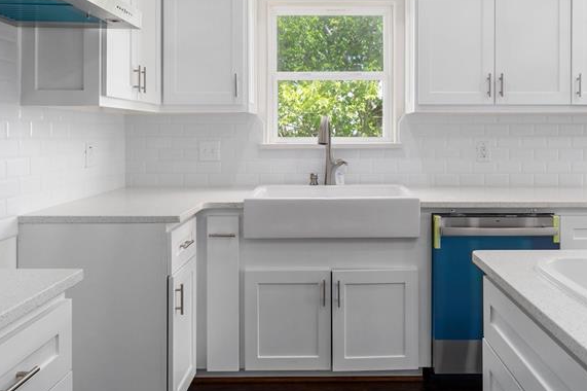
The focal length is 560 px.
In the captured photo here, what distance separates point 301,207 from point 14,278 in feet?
4.52

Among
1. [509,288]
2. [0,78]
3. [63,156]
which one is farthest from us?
[63,156]

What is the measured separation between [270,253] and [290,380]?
0.62m

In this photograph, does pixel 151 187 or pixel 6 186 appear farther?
pixel 151 187

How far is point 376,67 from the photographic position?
326cm

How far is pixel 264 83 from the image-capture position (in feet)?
10.7

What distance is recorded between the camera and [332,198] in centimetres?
248

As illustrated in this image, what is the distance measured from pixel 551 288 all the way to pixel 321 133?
2006 mm

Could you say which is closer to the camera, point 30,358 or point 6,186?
point 30,358

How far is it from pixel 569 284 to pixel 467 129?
2154mm

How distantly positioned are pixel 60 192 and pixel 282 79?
1.40m

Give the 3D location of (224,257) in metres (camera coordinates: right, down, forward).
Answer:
(-0.30, 0.27, 2.60)

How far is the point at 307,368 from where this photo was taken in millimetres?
2635

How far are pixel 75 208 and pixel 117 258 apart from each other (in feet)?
1.08

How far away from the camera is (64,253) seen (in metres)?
2.19

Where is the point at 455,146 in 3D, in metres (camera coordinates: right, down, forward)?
(0.93, -0.28, 3.11)

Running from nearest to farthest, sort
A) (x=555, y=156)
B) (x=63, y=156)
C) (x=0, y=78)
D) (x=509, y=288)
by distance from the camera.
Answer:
1. (x=509, y=288)
2. (x=0, y=78)
3. (x=63, y=156)
4. (x=555, y=156)

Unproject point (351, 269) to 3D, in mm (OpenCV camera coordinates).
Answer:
(267, 328, 2578)

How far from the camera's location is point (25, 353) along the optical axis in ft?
3.78

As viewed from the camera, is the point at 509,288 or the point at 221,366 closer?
the point at 509,288

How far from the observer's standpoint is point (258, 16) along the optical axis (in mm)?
3228

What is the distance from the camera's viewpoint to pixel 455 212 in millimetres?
2557

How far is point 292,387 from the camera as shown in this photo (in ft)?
8.85
